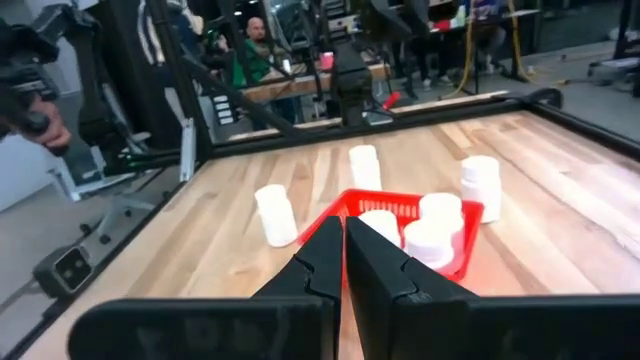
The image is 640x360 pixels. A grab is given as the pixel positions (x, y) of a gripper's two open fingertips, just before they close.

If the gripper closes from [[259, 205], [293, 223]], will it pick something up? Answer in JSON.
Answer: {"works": true}

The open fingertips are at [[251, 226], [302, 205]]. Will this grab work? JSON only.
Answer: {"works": true}

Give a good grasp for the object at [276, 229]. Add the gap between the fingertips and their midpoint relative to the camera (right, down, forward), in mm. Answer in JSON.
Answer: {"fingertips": [[253, 220], [299, 207]], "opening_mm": 59, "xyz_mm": [-52, 44, 407]}

